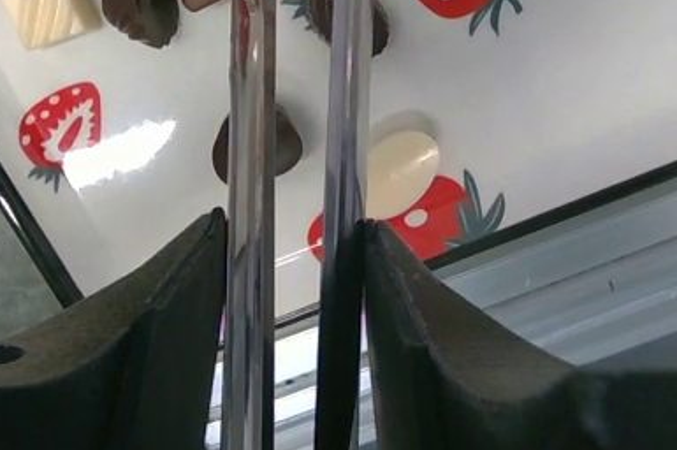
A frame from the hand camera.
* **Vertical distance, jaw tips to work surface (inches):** 5
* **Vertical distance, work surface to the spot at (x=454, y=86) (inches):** 0
